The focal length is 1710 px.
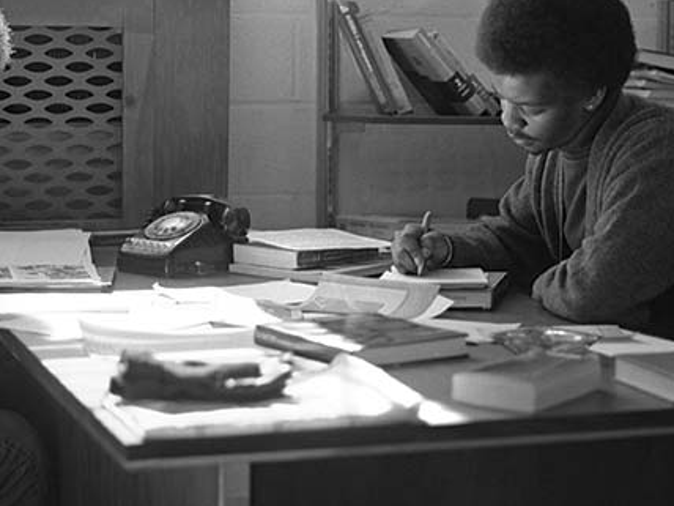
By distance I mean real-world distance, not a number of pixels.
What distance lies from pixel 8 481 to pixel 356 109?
5.16ft

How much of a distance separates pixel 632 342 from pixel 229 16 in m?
1.61

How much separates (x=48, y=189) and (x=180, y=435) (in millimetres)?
1918

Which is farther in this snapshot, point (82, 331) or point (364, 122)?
point (364, 122)

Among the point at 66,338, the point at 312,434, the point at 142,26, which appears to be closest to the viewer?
the point at 312,434

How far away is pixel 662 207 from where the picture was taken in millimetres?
2626

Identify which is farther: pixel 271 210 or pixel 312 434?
pixel 271 210

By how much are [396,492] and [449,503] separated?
0.07m

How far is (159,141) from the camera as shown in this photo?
3.53 meters

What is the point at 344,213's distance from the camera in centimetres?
399

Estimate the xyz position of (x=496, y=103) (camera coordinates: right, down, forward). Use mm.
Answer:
(345, -323, 3711)

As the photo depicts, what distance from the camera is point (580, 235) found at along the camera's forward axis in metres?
2.94

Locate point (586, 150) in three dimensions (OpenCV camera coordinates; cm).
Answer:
(42, -17, 287)

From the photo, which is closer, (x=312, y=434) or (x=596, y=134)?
(x=312, y=434)

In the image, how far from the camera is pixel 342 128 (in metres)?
3.92

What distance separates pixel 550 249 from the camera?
3090 millimetres

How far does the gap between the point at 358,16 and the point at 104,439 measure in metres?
2.12

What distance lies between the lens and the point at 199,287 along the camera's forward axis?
2754 mm

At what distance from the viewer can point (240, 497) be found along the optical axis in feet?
6.15

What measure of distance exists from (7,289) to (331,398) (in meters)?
0.95

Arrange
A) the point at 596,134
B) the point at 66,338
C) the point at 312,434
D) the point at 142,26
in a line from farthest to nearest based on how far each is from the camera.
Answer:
the point at 142,26 > the point at 596,134 > the point at 66,338 > the point at 312,434

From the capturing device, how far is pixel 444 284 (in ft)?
8.80

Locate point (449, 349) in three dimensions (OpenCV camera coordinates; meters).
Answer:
(0.14, 0.12, 2.12)
